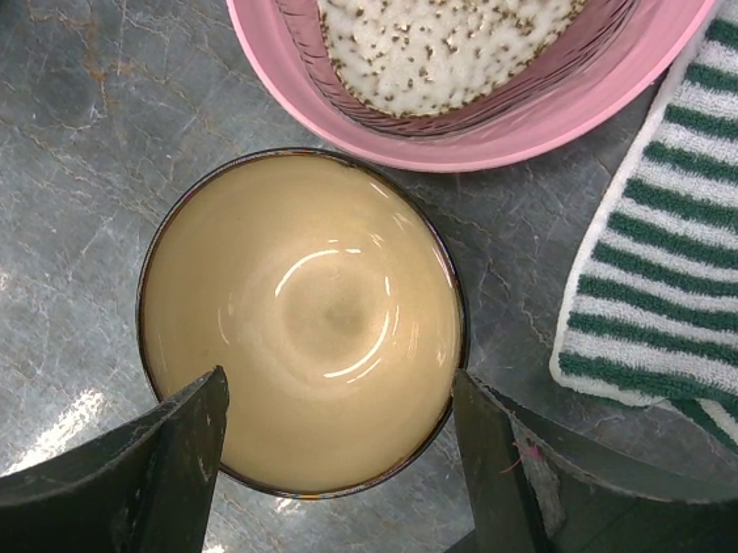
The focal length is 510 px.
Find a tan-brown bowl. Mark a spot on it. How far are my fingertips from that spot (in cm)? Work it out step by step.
Where the fingertips would meet: at (339, 387), depth ~ 14.9 cm
Tan-brown bowl: at (300, 321), depth ~ 24.5 cm
Forward = object depth - fingertip depth = 24.5 - 14.9 = 9.6 cm
Right of the fingertips ~ -2.0 cm
Down from the fingertips ~ -1.8 cm
Straight-line distance = sqrt(forward**2 + right**2 + down**2) = sqrt(9.6**2 + (-2.0)**2 + (-1.8)**2) = 10.0 cm
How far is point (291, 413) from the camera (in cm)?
22.7
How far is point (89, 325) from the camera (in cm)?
28.6
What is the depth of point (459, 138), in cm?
21.2
